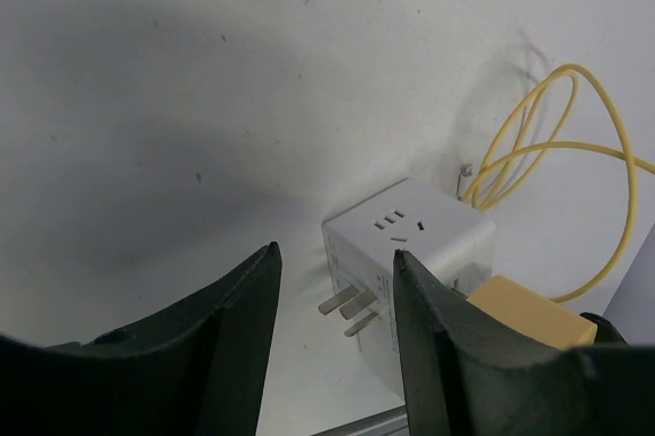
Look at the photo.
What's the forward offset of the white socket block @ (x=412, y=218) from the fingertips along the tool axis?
48 millimetres
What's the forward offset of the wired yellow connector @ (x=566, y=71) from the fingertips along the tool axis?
178 millimetres
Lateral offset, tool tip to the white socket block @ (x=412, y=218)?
right: 33 millimetres
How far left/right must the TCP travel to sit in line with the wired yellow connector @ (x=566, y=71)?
right: 146 millimetres
